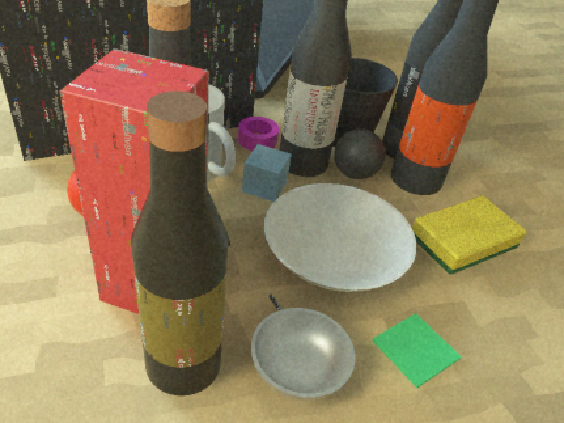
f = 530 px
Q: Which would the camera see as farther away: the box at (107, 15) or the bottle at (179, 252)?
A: the box
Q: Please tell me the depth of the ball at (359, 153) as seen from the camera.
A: It's 580mm away.
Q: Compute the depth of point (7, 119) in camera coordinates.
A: Around 634mm.
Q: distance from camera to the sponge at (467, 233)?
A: Looks like 533mm.
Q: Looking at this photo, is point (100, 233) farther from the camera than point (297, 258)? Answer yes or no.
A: No.
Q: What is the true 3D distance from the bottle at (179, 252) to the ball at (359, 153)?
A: Estimated: 328mm.
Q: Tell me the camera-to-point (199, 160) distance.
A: About 275mm.
